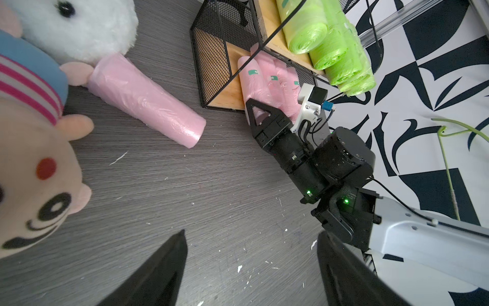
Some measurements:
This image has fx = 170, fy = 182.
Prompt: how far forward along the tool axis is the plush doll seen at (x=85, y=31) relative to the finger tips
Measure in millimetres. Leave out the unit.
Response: 135

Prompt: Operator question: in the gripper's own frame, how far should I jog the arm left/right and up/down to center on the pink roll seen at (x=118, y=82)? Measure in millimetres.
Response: 149 left, then 62 up

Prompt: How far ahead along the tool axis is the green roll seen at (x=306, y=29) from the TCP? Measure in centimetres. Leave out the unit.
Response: 18.3

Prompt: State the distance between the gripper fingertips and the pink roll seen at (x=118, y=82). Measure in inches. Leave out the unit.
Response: 8.5

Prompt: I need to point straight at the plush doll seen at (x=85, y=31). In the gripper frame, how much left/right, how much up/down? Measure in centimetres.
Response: 16.0 left, then 10.8 up

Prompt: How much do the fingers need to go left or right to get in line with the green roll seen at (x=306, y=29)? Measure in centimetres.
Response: 7.0 right

